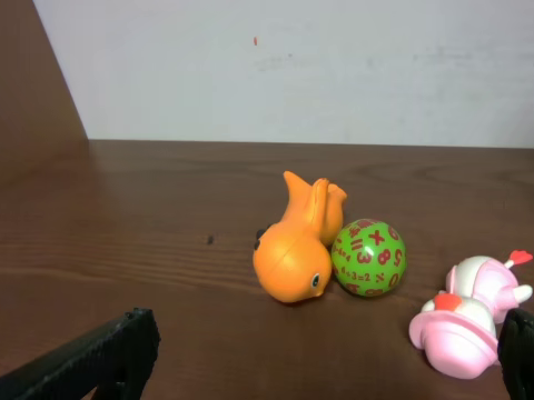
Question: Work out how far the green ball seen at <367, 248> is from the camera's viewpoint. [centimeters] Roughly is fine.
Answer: 30 centimeters or so.

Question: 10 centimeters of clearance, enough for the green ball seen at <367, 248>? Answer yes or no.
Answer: yes

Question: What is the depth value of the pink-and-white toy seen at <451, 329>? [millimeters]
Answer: 244 millimeters, roughly.

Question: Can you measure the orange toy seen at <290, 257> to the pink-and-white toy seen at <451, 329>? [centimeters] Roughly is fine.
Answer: Best guess: 13 centimeters.

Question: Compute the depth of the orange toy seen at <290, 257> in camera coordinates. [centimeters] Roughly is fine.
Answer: Depth: 29 centimeters.

